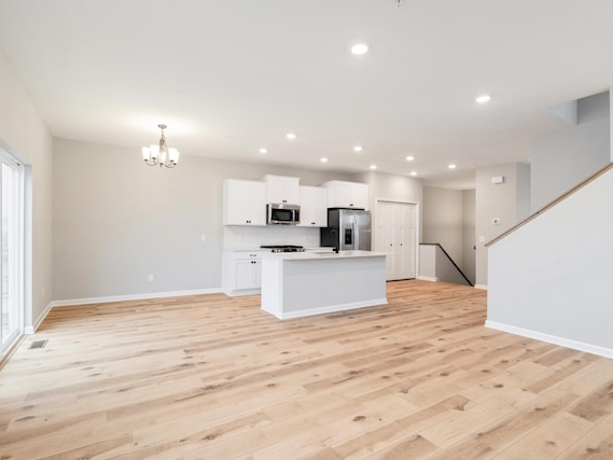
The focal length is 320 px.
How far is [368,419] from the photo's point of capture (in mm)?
2059

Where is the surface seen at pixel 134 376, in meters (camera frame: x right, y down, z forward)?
(-1.42, 1.21, 2.62)

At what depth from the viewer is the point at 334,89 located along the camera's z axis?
3321 millimetres

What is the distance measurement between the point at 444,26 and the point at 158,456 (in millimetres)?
3194

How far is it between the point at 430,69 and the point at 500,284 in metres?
2.71

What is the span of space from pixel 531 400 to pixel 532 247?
2.00 m

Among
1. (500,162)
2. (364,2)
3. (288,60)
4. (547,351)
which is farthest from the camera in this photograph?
(500,162)

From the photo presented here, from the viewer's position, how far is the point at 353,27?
7.54ft

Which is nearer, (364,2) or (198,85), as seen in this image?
(364,2)

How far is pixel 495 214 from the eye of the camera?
22.5ft

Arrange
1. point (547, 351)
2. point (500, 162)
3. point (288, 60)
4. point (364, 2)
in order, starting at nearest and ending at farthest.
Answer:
point (364, 2), point (288, 60), point (547, 351), point (500, 162)

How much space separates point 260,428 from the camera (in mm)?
1950

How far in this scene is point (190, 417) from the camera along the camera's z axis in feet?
6.74

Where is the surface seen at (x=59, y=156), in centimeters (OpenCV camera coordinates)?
(-392, -116, 502)

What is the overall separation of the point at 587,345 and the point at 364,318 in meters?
2.31

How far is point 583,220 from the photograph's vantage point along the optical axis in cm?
336

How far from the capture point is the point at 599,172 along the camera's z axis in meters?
3.26

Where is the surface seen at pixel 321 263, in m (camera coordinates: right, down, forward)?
(0.22, 0.50, 4.81)

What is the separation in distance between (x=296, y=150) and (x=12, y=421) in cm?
487

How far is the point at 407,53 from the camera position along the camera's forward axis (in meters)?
2.63

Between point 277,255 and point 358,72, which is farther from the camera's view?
point 277,255

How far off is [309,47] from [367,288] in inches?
145

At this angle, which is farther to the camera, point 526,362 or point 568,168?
point 568,168
